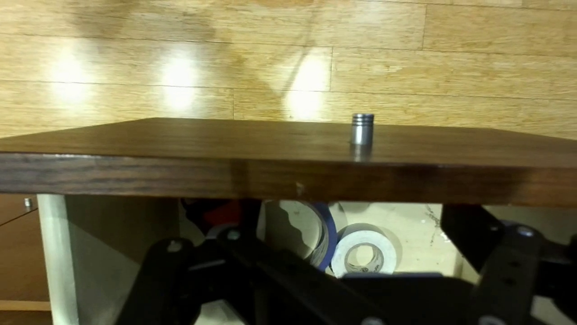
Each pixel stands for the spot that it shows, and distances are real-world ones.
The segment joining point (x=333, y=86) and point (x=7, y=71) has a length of 41.5 in.
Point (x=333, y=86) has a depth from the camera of 43.4 in.
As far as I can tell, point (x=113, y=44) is 41.6 in from the camera.
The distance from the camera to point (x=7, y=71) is 41.9 in.
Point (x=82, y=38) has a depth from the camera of 41.4 in.
